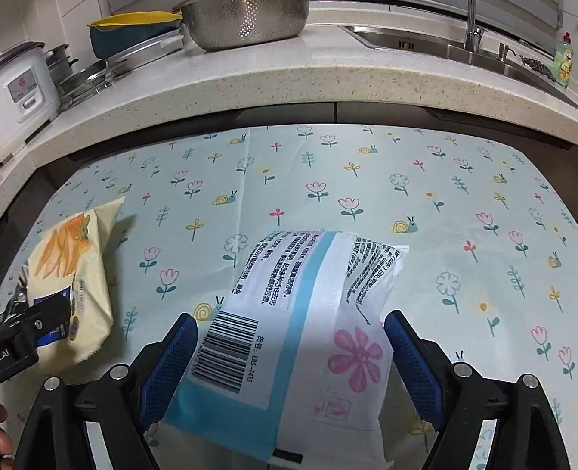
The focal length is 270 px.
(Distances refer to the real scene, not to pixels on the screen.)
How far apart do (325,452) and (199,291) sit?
0.390ft

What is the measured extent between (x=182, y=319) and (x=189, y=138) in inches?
10.04

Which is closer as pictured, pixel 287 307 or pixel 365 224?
pixel 287 307

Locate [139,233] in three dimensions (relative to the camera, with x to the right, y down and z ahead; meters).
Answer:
(-0.125, -0.003, 0.198)

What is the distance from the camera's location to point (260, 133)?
275mm

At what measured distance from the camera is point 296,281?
95 millimetres

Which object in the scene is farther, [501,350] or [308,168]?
[308,168]

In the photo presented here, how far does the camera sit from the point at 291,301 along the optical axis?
0.297 feet

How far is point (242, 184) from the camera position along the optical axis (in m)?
0.219

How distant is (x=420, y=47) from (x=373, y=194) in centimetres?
68.8

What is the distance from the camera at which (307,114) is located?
0.276 m

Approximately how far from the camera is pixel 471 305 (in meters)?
0.125

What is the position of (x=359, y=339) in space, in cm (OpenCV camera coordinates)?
(2.4, 3.6, 8.5)

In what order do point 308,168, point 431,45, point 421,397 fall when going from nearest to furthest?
point 421,397 → point 308,168 → point 431,45

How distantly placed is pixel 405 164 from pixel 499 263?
0.387 feet

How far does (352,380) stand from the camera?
0.247 feet

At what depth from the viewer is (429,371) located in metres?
0.068

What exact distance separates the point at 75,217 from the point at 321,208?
0.189m

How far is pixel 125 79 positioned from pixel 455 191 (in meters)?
0.604

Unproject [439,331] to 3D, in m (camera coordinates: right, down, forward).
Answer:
(0.080, 0.051, 0.119)

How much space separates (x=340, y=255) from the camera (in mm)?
104

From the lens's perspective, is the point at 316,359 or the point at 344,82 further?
the point at 344,82

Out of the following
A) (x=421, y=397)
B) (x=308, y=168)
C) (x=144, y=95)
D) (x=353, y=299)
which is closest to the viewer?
(x=421, y=397)
